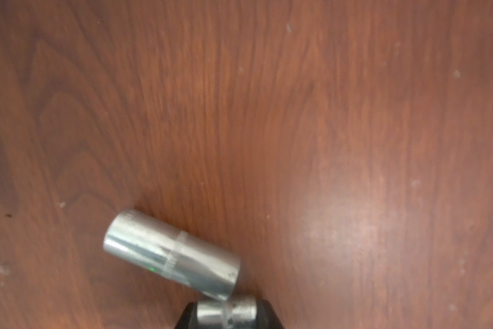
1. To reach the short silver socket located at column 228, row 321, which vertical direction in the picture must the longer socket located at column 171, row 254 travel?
down
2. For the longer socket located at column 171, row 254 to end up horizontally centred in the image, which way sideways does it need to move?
right
